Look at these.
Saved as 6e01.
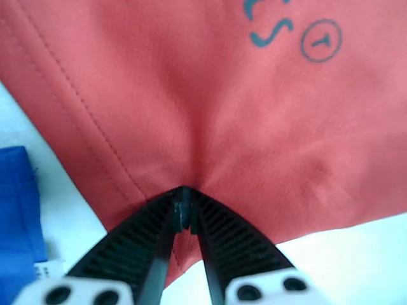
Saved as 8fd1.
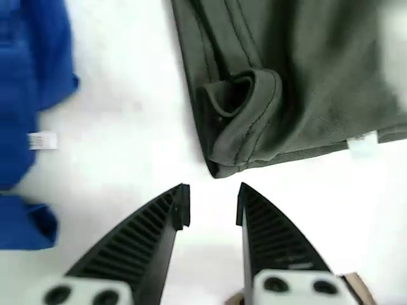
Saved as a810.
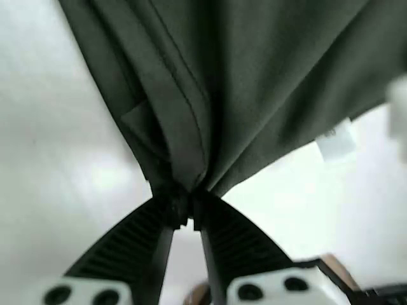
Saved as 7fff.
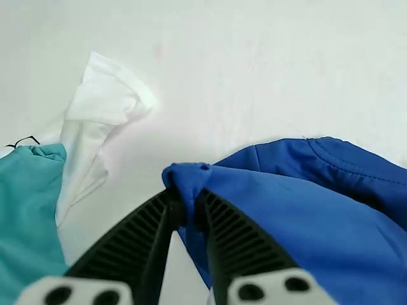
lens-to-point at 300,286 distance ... 7.6 cm.
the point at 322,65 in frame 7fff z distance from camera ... 29.6 cm.
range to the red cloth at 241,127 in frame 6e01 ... 11.1 cm.
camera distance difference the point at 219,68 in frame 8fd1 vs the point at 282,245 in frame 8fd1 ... 7.3 cm.
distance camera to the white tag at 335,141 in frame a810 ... 15.1 cm.
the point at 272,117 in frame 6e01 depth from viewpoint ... 11.4 cm.
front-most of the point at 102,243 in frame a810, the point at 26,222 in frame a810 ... The point at 102,243 in frame a810.
